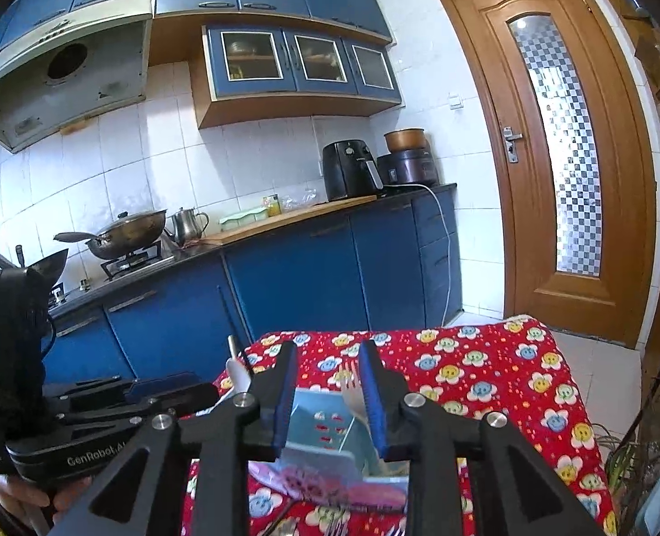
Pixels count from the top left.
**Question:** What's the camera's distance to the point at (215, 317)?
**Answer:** 74.1 cm.

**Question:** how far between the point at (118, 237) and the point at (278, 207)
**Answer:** 75.7 cm.

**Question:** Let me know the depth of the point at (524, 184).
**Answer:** 105.5 cm.

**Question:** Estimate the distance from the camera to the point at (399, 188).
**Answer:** 131.5 cm.

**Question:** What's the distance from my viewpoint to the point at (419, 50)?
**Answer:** 117.0 cm.

